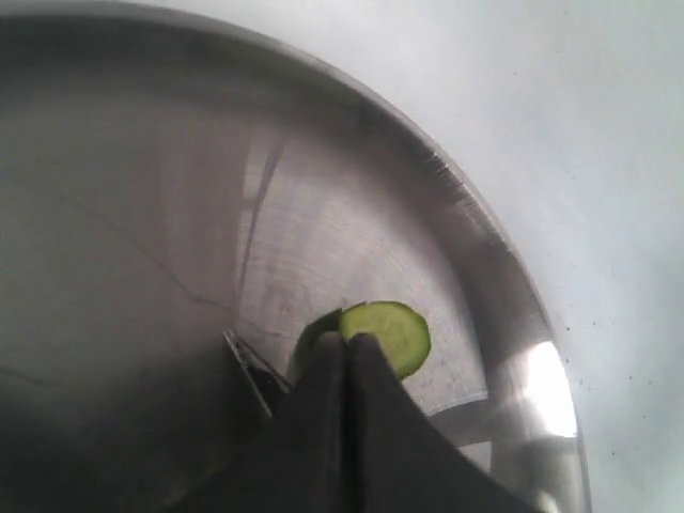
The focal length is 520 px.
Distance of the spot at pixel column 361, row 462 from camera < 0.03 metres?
no

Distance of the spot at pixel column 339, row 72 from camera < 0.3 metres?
yes

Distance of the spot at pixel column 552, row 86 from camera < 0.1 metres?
no

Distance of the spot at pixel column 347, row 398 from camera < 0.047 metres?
no

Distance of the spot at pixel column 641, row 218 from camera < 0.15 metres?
no

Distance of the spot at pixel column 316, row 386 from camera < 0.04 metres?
no

